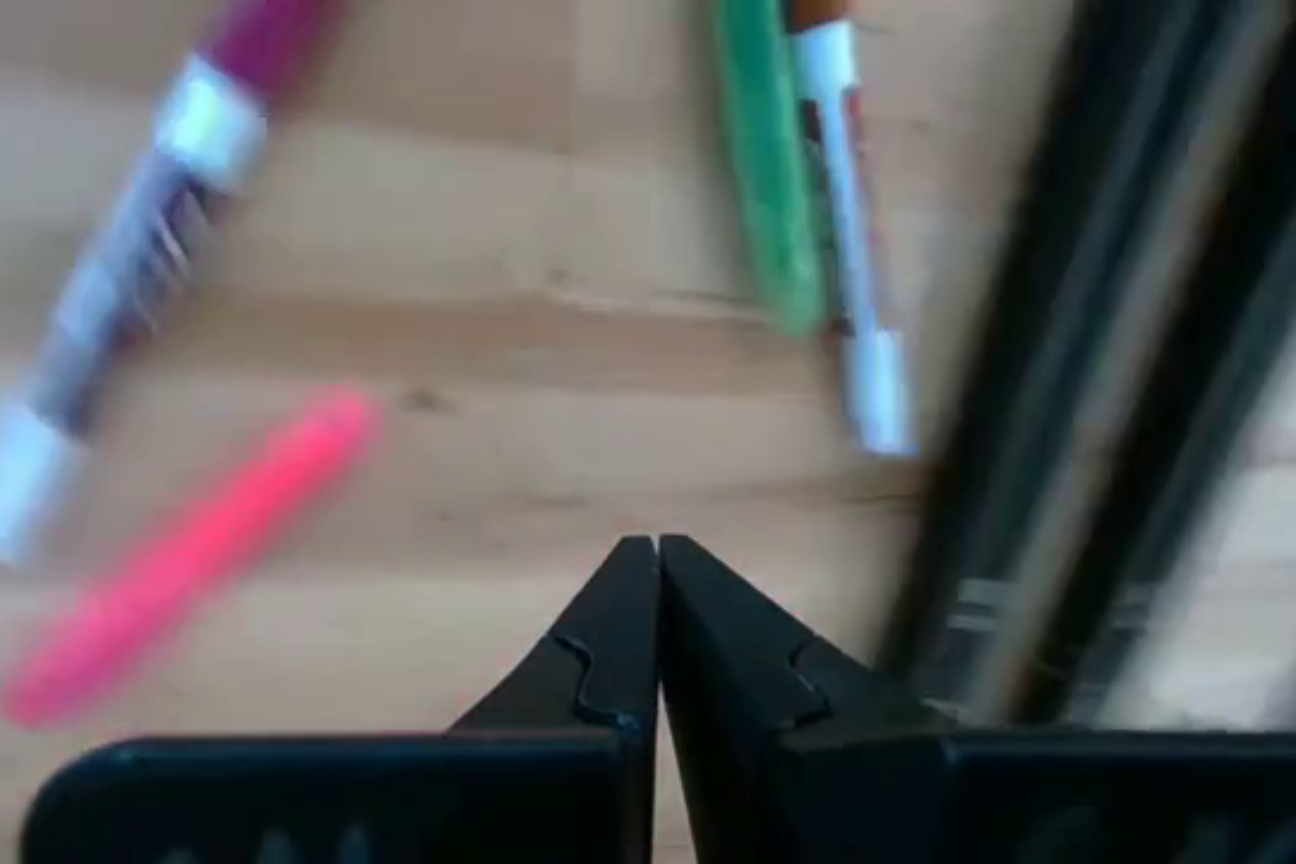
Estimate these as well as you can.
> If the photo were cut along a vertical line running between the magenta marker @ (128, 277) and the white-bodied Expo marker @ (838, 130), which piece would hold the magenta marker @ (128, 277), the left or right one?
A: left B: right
A
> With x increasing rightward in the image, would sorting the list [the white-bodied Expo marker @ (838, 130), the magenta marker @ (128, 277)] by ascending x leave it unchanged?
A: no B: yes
A
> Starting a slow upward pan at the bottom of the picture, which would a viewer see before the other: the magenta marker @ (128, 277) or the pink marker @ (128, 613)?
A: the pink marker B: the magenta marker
A
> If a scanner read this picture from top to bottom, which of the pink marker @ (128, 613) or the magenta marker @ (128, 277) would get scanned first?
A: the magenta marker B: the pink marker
A
